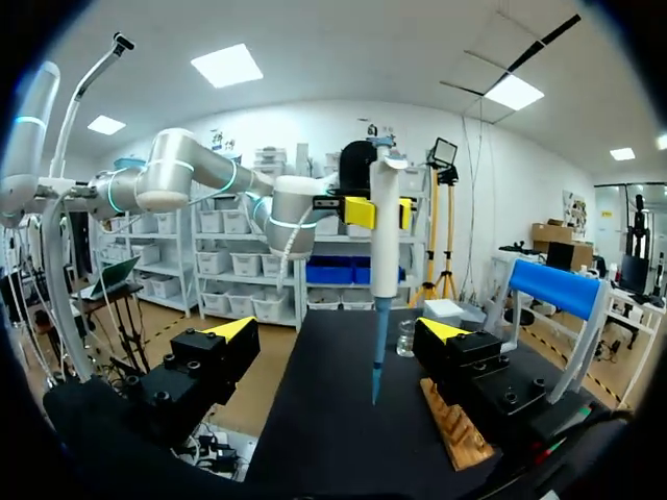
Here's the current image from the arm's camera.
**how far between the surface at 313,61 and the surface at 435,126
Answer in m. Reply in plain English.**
Close to 1.68 m.

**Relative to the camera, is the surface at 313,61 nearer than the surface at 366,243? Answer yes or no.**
Yes

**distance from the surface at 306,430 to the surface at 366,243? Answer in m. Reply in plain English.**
Just about 2.28 m.

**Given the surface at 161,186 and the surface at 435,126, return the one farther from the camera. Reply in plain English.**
The surface at 435,126 is deeper.

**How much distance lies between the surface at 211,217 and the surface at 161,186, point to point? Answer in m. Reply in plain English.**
1.90 m or so.

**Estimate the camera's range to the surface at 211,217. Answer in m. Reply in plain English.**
Roughly 1.98 m.

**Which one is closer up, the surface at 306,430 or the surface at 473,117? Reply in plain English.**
The surface at 306,430 is closest.

